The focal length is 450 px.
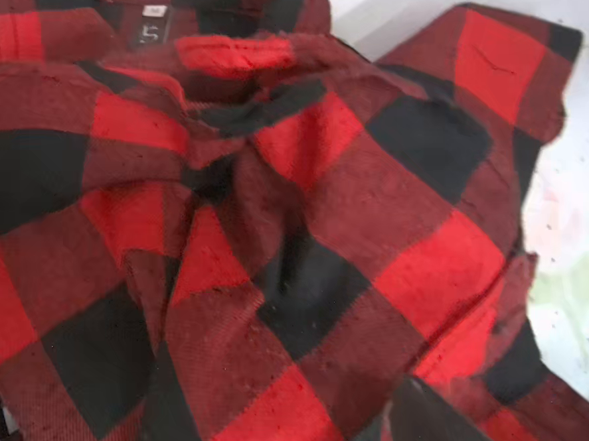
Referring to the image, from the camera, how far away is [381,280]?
16.0 centimetres

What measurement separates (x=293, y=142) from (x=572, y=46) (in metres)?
0.152

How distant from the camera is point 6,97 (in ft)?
0.408

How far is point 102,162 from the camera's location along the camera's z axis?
0.142m

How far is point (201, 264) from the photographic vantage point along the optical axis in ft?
0.512

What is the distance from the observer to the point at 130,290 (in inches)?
6.09

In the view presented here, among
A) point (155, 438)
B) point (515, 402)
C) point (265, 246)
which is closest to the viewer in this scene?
point (155, 438)

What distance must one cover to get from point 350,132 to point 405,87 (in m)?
0.025

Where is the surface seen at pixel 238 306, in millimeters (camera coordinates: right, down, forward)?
(-20, 26, 154)

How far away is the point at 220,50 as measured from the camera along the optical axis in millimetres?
143

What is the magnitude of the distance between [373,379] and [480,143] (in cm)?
8.1

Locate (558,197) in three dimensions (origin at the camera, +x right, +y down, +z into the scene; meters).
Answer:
(0.123, -0.014, 0.261)

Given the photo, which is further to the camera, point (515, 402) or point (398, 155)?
point (515, 402)

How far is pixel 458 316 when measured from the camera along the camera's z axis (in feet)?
0.539

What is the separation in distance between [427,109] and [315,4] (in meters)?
0.080

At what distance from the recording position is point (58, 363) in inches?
5.60

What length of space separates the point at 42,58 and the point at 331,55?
124mm

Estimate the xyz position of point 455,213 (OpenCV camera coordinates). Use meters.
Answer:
(0.049, -0.004, 0.164)

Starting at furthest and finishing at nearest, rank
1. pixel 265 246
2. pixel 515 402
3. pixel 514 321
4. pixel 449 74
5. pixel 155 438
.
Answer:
1. pixel 515 402
2. pixel 449 74
3. pixel 514 321
4. pixel 265 246
5. pixel 155 438

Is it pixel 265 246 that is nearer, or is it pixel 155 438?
pixel 155 438

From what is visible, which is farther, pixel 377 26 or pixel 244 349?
pixel 377 26

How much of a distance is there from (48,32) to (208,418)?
0.159 meters

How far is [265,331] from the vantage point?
15.5 centimetres
